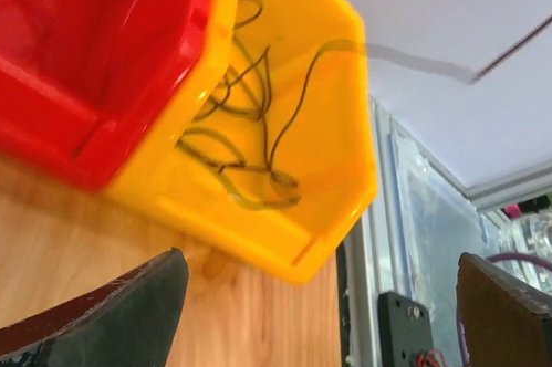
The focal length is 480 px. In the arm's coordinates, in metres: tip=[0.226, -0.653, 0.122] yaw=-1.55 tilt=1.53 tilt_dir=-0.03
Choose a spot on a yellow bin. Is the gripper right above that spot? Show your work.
Yellow bin: pixel (261, 182)
Going straight down, the gripper lands at: (137, 338)
Offset right in the picture ≈ 0.054 m
Offset up in the picture ≈ 0.114 m
Picture right, in the arm's axes = (cos(yaw), sin(yaw)) = (cos(-1.55), sin(-1.55)) = (0.021, -1.000)
Picture up, in the arm's axes = (-sin(yaw), cos(yaw)) = (1.000, 0.021)
Move = offset right × picture right + offset up × picture up = 0.054 × (0.021, -1.000) + 0.114 × (1.000, 0.021) = (0.115, -0.052) m
Target = tip + move = (0.226, -0.653) + (0.115, -0.052) = (0.341, -0.705) m
Length of the move = √(0.115² + (-0.052)²) = 0.126 m
Lined up (within 0.02 m)? 0.126 ≥ 0.02, so no
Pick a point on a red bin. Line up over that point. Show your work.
Red bin: pixel (27, 37)
Going straight down, the gripper lands at: (137, 338)
Offset right in the picture ≈ -0.088 m
Offset up in the picture ≈ 0.108 m
Picture right, in the arm's axes = (cos(yaw), sin(yaw)) = (cos(-1.55), sin(-1.55)) = (0.021, -1.000)
Picture up, in the arm's axes = (-sin(yaw), cos(yaw)) = (1.000, 0.021)
Move = offset right × picture right + offset up × picture up = -0.088 × (0.021, -1.000) + 0.108 × (1.000, 0.021) = (0.106, 0.090) m
Target = tip + move = (0.226, -0.653) + (0.106, 0.090) = (0.332, -0.563) m
Length of the move = √(0.106² + 0.090²) = 0.139 m
Lined up to begin with (within 0.02 m)? 0.139 ≥ 0.02, so no
